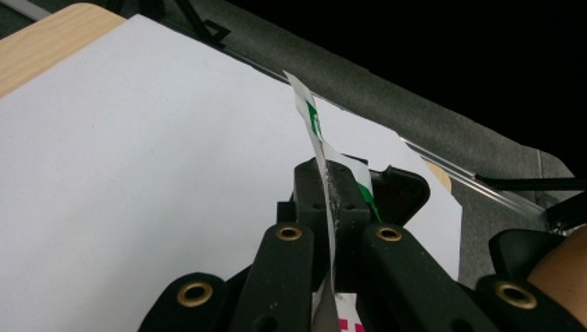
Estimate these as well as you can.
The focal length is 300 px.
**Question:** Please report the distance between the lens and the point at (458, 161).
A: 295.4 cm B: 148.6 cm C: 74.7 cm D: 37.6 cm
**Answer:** B: 148.6 cm

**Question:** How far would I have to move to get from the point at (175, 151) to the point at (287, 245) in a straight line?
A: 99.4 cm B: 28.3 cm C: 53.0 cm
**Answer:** B: 28.3 cm

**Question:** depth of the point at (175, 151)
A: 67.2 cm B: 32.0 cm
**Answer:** B: 32.0 cm

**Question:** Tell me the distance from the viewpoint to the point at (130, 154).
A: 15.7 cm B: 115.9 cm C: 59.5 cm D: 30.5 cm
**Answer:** D: 30.5 cm

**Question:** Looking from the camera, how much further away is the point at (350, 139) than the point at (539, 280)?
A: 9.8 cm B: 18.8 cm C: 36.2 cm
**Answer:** A: 9.8 cm

